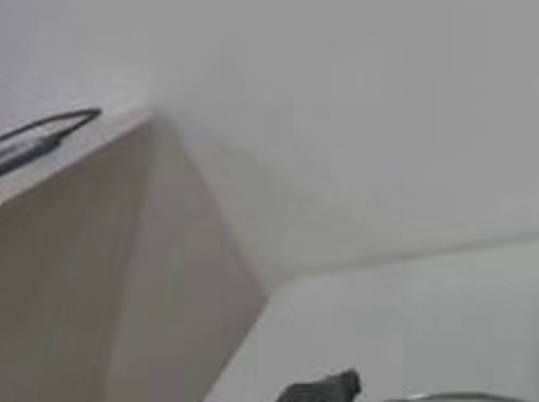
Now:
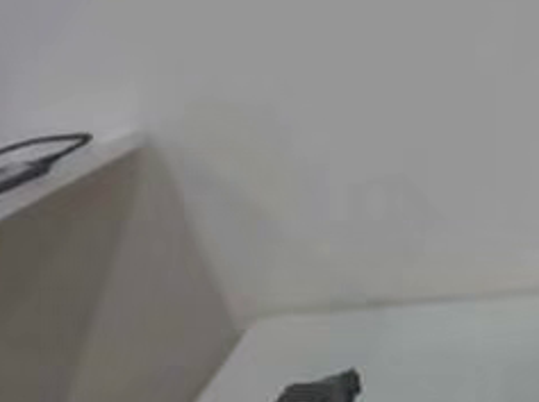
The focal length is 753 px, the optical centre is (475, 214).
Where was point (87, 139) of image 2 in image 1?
[97, 114]
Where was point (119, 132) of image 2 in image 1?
[129, 105]
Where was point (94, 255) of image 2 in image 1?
[117, 232]
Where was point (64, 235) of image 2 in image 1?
[86, 214]
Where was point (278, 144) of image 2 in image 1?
[287, 104]
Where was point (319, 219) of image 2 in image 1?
[335, 177]
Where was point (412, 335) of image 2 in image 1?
[437, 284]
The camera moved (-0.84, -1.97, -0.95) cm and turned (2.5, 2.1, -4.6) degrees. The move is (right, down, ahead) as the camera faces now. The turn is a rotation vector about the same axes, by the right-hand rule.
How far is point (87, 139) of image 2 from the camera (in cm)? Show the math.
Same point in image 1: (97, 114)
Lens distortion: small
Without the rotation = (97, 114) rotated by (-2.5, -2.1, 4.6) degrees = (72, 114)
Disparity in y = 114 - 139 = -25 px
Pixels from centre = 114 - 214 = -100 px
Depth = (focal length * move down - pixels from centre * move ahead) / disparity = (753 * (-1.97) - (-100) * (-0.95)) / (-25) = (-1483.41 - 95) / (-25) = -1578.41 / (-25) = 63.1 cm
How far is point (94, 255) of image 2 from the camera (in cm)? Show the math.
Same point in image 1: (117, 232)
Lens distortion: small
Without the rotation = (117, 232) rotated by (-2.5, -2.1, 4.6) degrees = (80, 235)
Disparity in y = 235 - 255 = -20 px
Pixels from centre = 235 - 214 = 21 px
Depth = (focal length * move down - pixels from centre * move ahead) / disparity = (753 * (-1.97) - 21 * (-0.95)) / (-20) = (-1483.41 - (-19.95)) / (-20) = -1463.46 / (-20) = 73.2 cm
